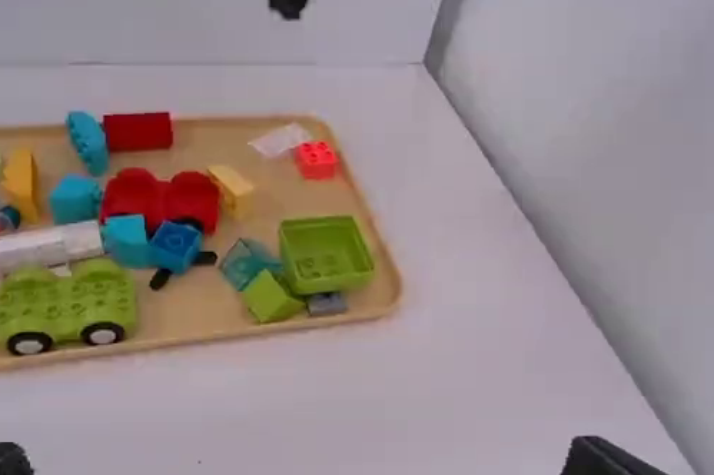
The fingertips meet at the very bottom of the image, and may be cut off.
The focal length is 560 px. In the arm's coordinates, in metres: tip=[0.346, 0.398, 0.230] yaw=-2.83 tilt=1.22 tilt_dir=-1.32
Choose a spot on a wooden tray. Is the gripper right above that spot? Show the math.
Wooden tray: at (255, 335)
Going straight down, the gripper lands: below the picture
Error right in the picture ≈ 0.003 m
Error up in the picture ≈ 0.219 m
Picture right, in the arm's axes = (cos(yaw), sin(yaw)) = (cos(-2.83), sin(-2.83)) = (-0.952, -0.307)
Picture up, in the arm's axes = (-sin(yaw), cos(yaw)) = (0.307, -0.952)
Move = error right * picture right + error up * picture up = 0.003 * (-0.952, -0.307) + 0.219 * (0.307, -0.952) = (0.064, -0.209) m
New position = tip + move = (0.346, 0.398) + (0.064, -0.209) = (0.410, 0.189) m
Distance to move = sqrt(0.064^2 + (-0.209)^2) = 0.219 m
Lined up (within 0.02 m)? 0.219 >= 0.02, so no
